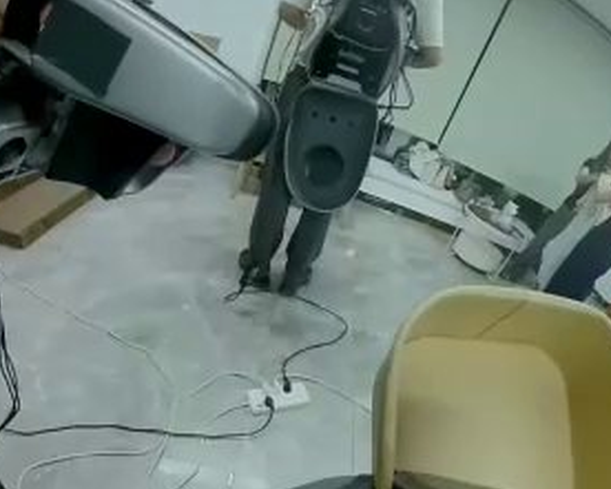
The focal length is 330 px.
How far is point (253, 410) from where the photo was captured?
44.47 inches

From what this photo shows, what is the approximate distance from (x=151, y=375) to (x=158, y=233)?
986 millimetres

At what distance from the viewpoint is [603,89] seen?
99.60 inches

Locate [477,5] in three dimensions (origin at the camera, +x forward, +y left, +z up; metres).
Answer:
(2.543, -1.401, 2.263)

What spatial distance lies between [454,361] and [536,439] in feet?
0.185

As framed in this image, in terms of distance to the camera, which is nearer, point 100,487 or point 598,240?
point 100,487

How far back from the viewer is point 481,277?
2720 millimetres

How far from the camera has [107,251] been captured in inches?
66.65

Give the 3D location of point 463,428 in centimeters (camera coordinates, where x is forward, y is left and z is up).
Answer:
(12.1, -6.8, -8.1)

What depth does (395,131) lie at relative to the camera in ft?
10.699

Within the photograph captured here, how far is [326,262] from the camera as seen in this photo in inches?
85.86

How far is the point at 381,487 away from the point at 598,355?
11.1 cm

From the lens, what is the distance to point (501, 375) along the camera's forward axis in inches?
4.93

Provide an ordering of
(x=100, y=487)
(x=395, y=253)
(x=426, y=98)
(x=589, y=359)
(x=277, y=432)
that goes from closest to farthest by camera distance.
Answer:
(x=589, y=359)
(x=100, y=487)
(x=277, y=432)
(x=395, y=253)
(x=426, y=98)

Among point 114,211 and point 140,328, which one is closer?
point 140,328

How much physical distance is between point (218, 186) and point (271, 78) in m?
1.157

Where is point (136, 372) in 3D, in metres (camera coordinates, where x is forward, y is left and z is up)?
(1.152, 0.638, -0.440)

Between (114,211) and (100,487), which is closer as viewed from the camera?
(100,487)

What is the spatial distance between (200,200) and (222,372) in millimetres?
1476

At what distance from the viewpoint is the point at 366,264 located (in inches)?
90.83

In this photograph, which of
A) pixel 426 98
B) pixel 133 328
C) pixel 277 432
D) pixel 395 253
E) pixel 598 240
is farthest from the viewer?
pixel 426 98

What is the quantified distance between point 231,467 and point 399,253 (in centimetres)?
207.7

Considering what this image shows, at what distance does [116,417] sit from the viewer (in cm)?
98.5
